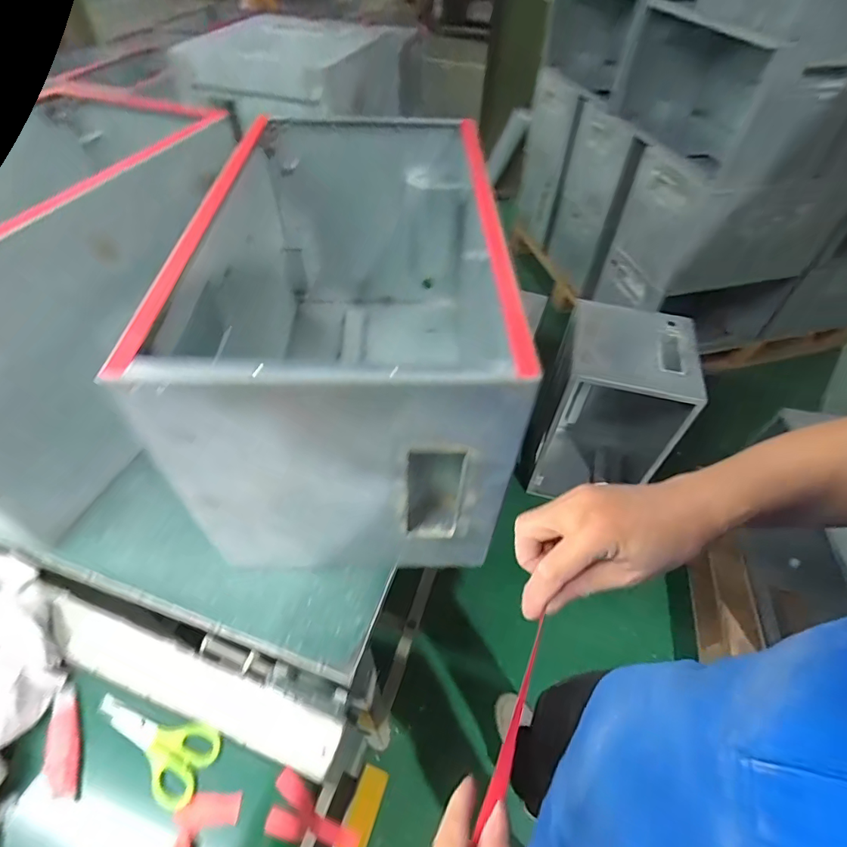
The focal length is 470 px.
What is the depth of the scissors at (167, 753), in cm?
43.8
